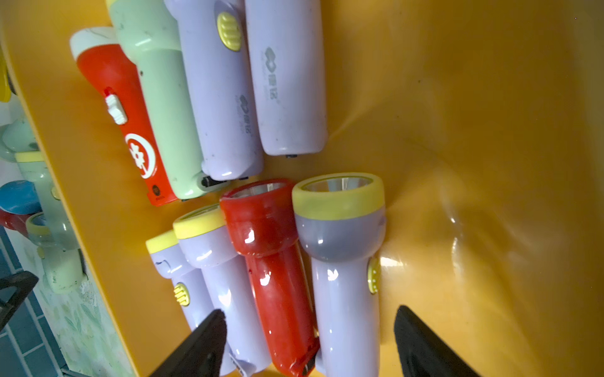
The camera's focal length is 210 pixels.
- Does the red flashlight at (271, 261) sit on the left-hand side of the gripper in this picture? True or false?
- true
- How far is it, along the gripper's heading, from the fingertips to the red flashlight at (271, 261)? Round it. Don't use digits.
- three centimetres
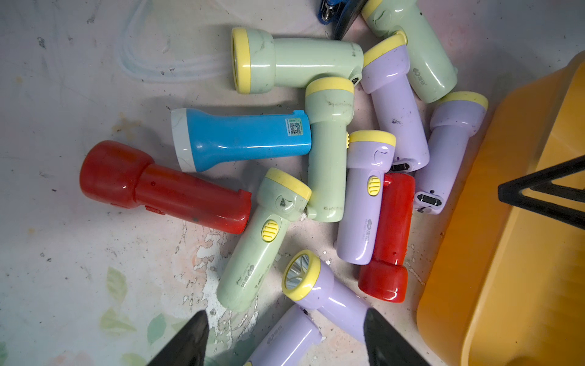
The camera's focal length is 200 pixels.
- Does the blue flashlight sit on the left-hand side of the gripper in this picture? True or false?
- true
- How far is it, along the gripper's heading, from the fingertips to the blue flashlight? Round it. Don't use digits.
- eleven centimetres
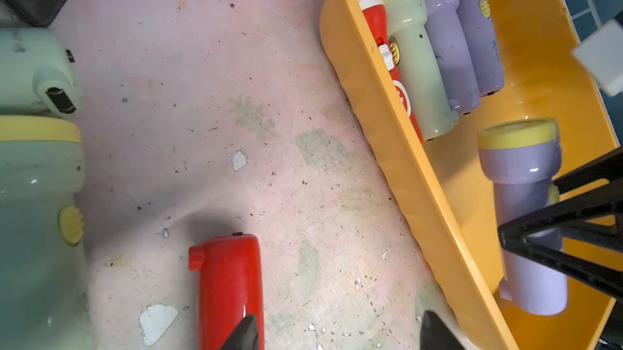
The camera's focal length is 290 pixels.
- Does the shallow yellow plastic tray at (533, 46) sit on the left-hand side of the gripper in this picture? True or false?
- false
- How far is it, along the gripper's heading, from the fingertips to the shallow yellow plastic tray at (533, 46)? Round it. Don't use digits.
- twenty-seven centimetres
